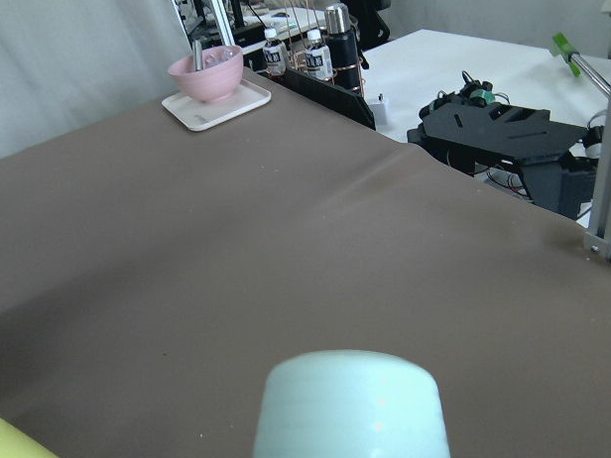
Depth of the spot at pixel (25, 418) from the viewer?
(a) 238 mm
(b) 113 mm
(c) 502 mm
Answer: (c)
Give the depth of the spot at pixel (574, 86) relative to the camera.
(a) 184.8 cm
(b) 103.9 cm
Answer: (b)
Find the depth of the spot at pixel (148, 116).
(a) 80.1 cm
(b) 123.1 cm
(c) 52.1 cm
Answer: (b)
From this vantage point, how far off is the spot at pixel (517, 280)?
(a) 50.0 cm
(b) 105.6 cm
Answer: (a)
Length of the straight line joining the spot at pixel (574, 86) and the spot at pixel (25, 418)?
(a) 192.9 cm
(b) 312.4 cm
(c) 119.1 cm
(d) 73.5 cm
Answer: (c)
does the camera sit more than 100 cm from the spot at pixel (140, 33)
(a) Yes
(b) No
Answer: (a)
